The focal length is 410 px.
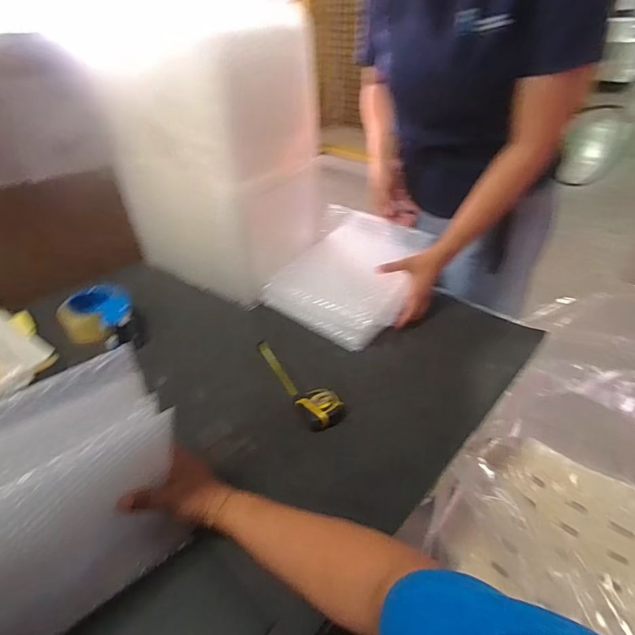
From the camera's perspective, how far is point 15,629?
41.2 cm

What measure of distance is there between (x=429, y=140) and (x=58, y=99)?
0.71 metres

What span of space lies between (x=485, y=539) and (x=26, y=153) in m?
1.10

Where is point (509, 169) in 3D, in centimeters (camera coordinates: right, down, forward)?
(30.5, -23.4, 65.1)

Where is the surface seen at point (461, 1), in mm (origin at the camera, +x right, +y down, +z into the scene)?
(204, -446, 579)

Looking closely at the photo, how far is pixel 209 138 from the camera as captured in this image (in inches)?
26.16

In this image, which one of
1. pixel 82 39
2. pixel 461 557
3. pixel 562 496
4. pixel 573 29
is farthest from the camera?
pixel 82 39

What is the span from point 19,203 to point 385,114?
76.5 centimetres

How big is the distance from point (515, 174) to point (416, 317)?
0.28 metres

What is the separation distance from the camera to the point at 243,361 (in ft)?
2.27

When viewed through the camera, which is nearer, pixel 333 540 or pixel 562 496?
pixel 333 540

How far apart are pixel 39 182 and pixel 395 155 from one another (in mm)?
717

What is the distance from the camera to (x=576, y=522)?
74.9 centimetres

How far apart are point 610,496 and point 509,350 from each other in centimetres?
34.6

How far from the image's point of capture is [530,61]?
0.58 meters

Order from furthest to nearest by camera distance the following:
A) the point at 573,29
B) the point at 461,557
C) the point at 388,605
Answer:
the point at 461,557 > the point at 573,29 > the point at 388,605

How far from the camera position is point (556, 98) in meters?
0.58

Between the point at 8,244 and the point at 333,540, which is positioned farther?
the point at 8,244

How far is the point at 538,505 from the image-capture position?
0.78 metres

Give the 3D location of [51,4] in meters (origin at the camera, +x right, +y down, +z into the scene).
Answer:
(-0.852, -1.005, 1.315)

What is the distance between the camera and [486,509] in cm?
71.7

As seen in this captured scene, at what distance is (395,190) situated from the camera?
2.692 ft

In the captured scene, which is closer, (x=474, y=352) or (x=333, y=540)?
(x=333, y=540)
